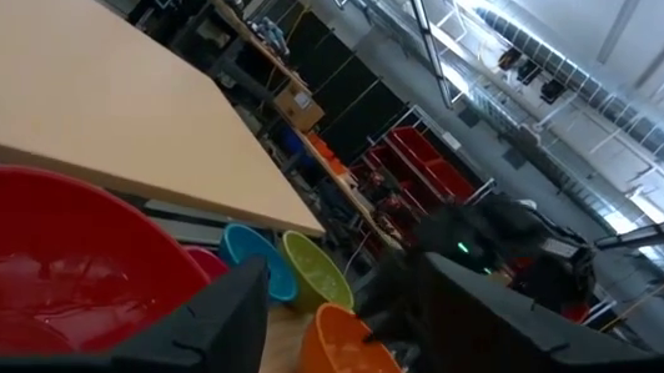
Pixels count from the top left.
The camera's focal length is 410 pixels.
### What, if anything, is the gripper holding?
Nothing that can be seen

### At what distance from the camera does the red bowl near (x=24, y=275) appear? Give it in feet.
The red bowl near (x=24, y=275) sits about 1.0ft away.

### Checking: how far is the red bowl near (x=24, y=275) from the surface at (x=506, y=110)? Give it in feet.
The distance is about 17.6ft.

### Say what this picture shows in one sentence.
A tilted wrist-camera view shows several colorful bowls near a light tan tabletop, with dark gripper fingers in front and a workshop-like room behind.

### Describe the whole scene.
The view is tilted, with a large red bowl at the left and smaller blue, green and orange bowls near the dark gripper fingers at the bottom. A light tan tabletop fills the upper left, and a blurry black robot-like device with small green lights is on the right. Behind them is a large room with workbenches, red bins, a cardboard box, and ducts and lights along a high ceiling.

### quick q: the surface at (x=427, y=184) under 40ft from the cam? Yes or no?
Yes

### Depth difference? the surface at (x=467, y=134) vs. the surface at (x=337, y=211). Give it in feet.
5.2ft more distance.

